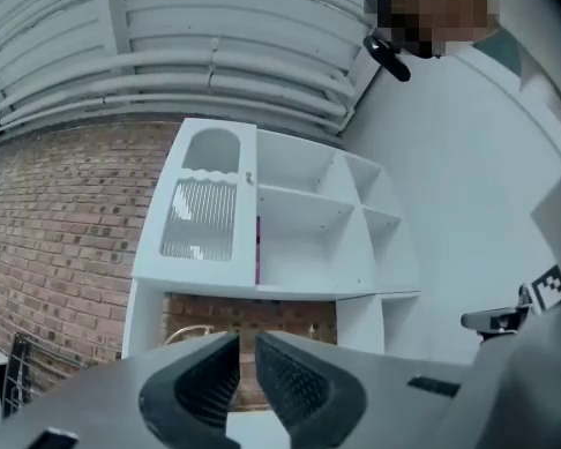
closer one? the spot at column 334, row 287 / the spot at column 165, row 237
spot at column 165, row 237
Report the depth value at the spot at column 257, row 84. In m, please. Number only.
1.028
What is the Euclidean distance between the spot at column 208, row 264 and the spot at column 334, row 287? In m, please. Number only.
0.356
Depth estimate for the spot at column 154, row 199, please. In m, please. Number only.
0.410
Calculate the distance from the spot at column 166, row 182 to the spot at column 257, row 84. In m, please. Number only.
1.029
Camera distance of the spot at column 128, row 287? In m, please. Number only.
0.519
